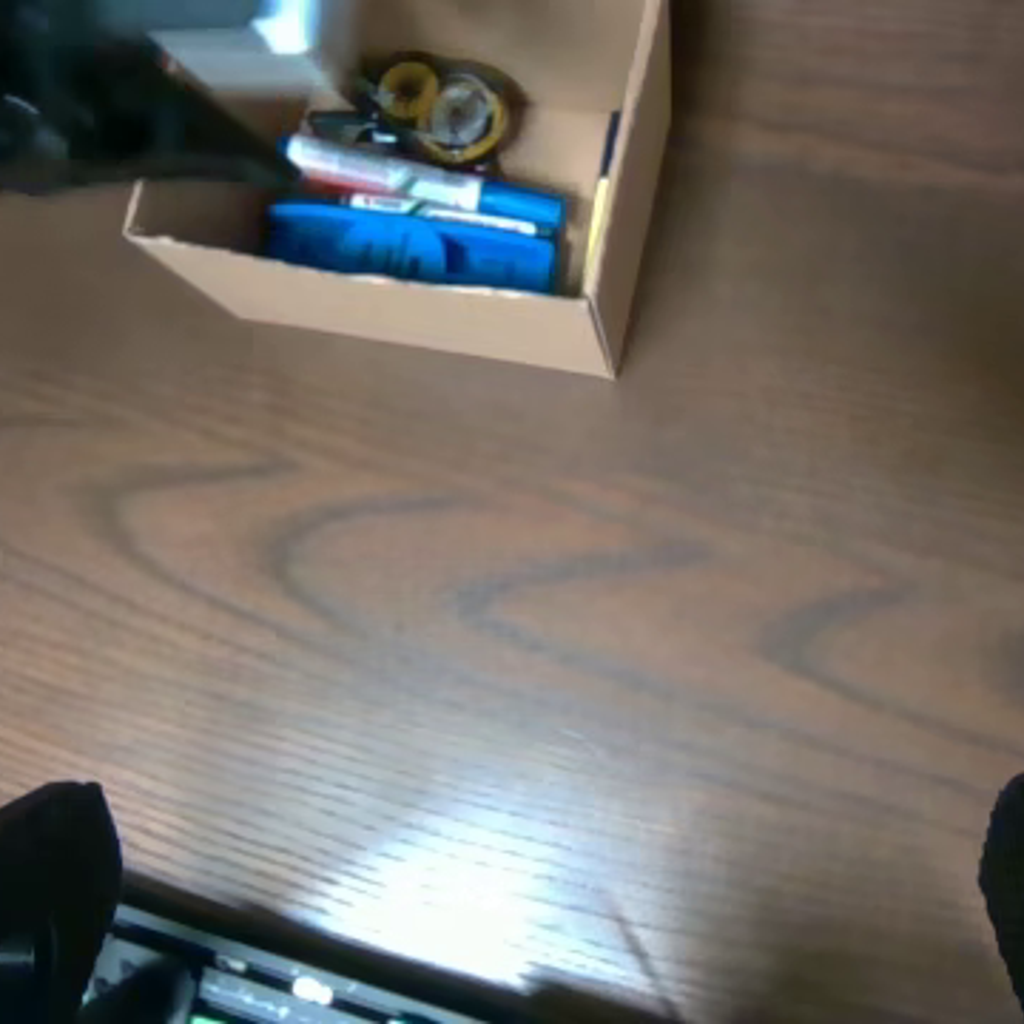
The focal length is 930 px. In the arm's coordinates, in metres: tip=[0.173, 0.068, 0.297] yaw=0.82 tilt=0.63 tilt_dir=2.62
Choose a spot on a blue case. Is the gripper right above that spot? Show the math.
Blue case: at (325, 237)
Where the gripper would land: (659, 718)
Gap right in the picture ≈ -0.151 m
Gap up in the picture ≈ 0.217 m
Picture right, in the arm's axes = (cos(yaw), sin(yaw)) = (cos(0.82), sin(0.82)) = (0.682, 0.731)
Picture up, in the arm's axes = (-sin(yaw), cos(yaw)) = (-0.731, 0.682)
Move = gap right × picture right + gap up × picture up = -0.151 × (0.682, 0.731) + 0.217 × (-0.731, 0.682) = (-0.262, 0.038) m
Goal = tip + move = (0.173, 0.068) + (-0.262, 0.038) = (-0.089, 0.106) m
Distance to move = √((-0.262)² + 0.038²) = 0.265 m
Lined up (within 0.02 m)? 0.265 ≥ 0.02, so no
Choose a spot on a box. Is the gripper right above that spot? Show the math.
Box: at (584, 46)
Where the gripper would land: (659, 718)
Gap right in the picture ≈ -0.026 m
Gap up in the picture ≈ 0.286 m
Picture right, in the arm's axes = (cos(yaw), sin(yaw)) = (cos(0.82), sin(0.82)) = (0.682, 0.731)
Picture up, in the arm's axes = (-sin(yaw), cos(yaw)) = (-0.731, 0.682)
Move = gap right × picture right + gap up × picture up = -0.026 × (0.682, 0.731) + 0.286 × (-0.731, 0.682) = (-0.227, 0.176) m
Goal = tip + move = (0.173, 0.068) + (-0.227, 0.176) = (-0.054, 0.244) m
Distance to move = √((-0.227)² + 0.176²) = 0.287 m
Lined up (within 0.02 m)? 0.287 ≥ 0.02, so no
